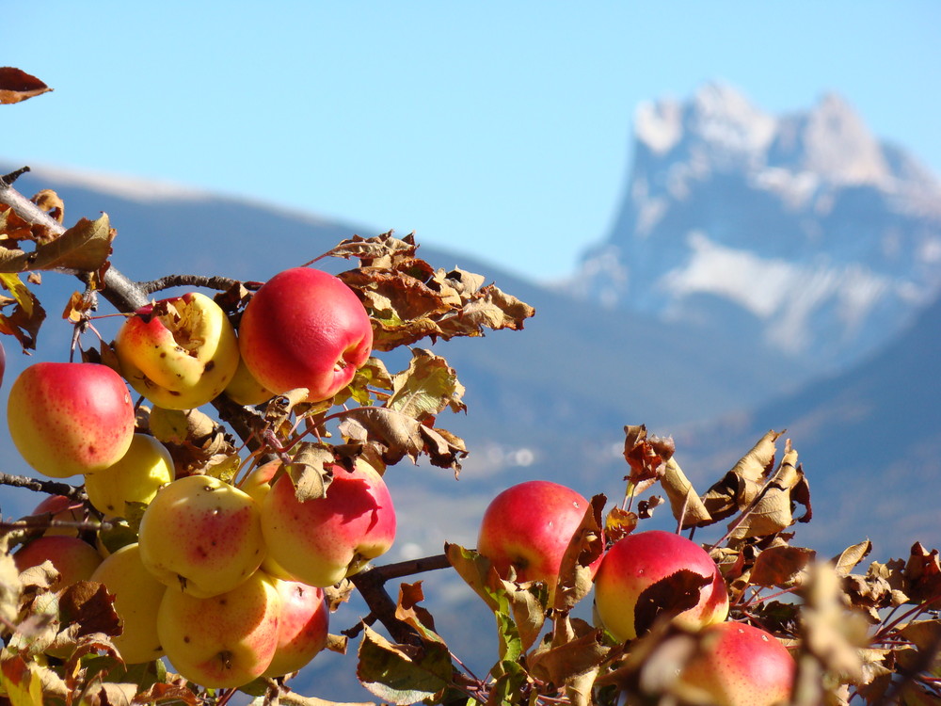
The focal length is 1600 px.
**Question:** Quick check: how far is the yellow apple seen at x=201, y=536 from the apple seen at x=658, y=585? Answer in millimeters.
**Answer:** Somewhere around 236 mm.

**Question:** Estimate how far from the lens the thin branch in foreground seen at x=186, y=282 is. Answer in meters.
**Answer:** Close to 0.885 m.

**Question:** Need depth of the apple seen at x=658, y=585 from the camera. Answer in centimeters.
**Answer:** Roughly 82.5 cm.

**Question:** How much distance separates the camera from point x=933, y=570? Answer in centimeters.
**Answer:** Roughly 92.3 cm from the viewpoint.

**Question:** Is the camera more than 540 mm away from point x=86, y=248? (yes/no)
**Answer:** yes

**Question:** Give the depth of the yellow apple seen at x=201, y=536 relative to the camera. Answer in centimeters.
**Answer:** The camera is 81.7 cm from the yellow apple seen at x=201, y=536.

